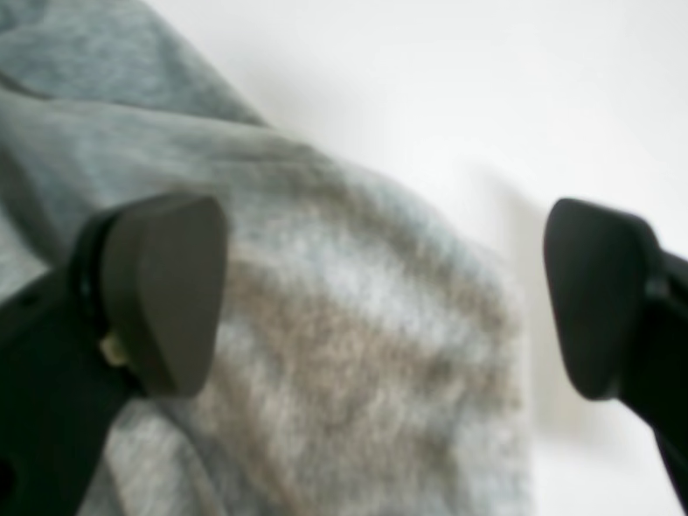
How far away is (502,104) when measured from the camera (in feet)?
0.495

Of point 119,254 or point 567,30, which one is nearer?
point 119,254

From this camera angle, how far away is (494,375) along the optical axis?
137mm

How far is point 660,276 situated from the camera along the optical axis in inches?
2.52

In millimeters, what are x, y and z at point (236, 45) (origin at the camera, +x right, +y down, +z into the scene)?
(-39, -78, 180)

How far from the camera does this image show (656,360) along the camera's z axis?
0.066 metres

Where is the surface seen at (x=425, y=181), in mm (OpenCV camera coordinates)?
(28, -26, 159)

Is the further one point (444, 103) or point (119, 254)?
point (444, 103)

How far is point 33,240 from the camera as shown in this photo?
134 millimetres

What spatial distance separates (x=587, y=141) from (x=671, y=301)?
0.316ft

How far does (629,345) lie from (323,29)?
146mm

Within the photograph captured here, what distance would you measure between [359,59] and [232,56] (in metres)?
0.049

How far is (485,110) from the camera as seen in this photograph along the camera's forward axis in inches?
6.00

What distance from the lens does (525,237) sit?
14.9 cm

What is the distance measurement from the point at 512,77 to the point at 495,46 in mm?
12

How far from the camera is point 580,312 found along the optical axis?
0.267 feet

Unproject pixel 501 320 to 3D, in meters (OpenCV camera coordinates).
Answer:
(0.046, 0.018, 0.137)

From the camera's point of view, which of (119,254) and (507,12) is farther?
(507,12)

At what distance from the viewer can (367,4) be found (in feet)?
0.538

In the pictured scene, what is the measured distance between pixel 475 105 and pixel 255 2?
0.294ft

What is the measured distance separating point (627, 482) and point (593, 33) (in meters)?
0.137
